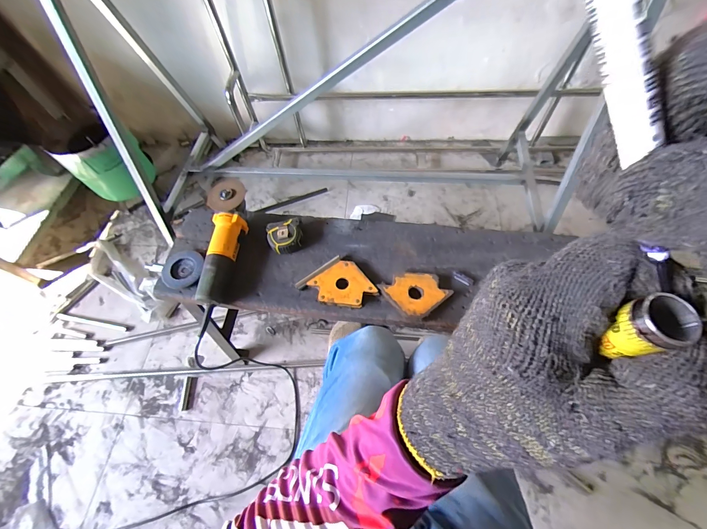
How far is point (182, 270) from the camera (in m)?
0.756
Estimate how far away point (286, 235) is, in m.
0.738
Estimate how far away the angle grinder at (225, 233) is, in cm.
75.0
